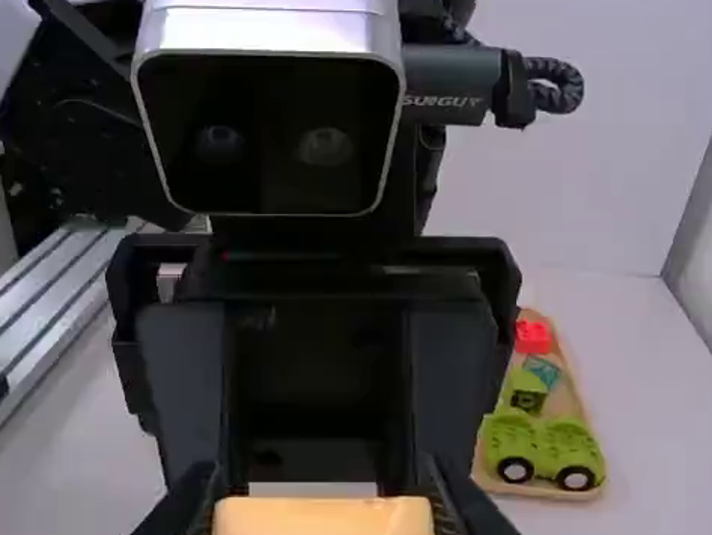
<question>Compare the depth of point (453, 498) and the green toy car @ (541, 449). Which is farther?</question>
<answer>The green toy car @ (541, 449).</answer>
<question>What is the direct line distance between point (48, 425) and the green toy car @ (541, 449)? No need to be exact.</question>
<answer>0.42 m.</answer>
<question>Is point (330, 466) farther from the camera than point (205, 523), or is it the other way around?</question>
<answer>Point (330, 466).</answer>
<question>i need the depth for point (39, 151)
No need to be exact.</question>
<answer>0.20 m.</answer>
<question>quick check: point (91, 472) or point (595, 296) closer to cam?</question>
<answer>Point (91, 472).</answer>
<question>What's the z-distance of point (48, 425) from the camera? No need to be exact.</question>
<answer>0.50 m.</answer>
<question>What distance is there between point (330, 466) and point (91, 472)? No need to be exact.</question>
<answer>0.38 m.</answer>
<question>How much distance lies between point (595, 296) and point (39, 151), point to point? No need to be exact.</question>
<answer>0.70 m.</answer>
